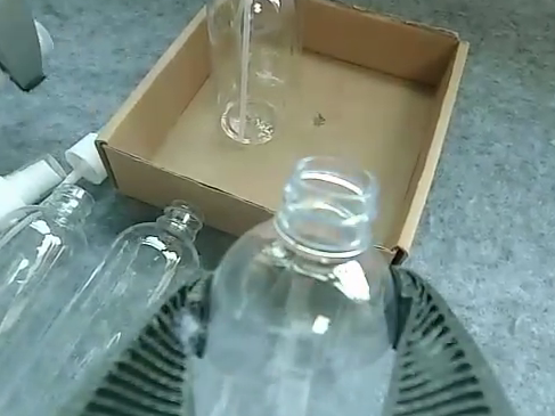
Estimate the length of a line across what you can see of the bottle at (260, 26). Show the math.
True size: about 4.3 cm
Opposite edges: (208, 32), (298, 22)
Size in the image = sqrt((298 - 208)^2 + (32 - 22)^2) = 91 px
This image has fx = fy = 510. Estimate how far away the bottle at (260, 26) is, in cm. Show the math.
Distance from the camera = focal length * true size / size in the image = 510 * 4.3 / 91 = 24.1 cm
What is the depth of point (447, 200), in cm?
28.7
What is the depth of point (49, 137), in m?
0.289
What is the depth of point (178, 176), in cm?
23.2
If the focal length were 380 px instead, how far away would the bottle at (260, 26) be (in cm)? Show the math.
Distance from the camera = focal length * true size / size in the image = 380 * 4.3 / 91 = 18.0 cm
